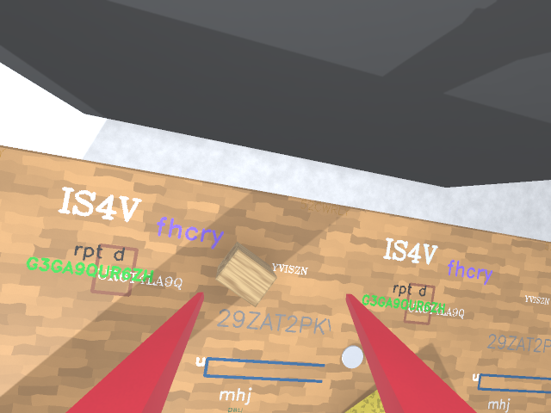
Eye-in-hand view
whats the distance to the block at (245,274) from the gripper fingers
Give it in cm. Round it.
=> ~7 cm
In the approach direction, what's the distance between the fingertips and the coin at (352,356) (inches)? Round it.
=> ~4 in
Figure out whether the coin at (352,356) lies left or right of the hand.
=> right
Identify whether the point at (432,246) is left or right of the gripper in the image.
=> right
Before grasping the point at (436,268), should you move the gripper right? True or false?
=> true
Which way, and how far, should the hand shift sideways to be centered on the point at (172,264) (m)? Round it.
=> 0.10 m to the left
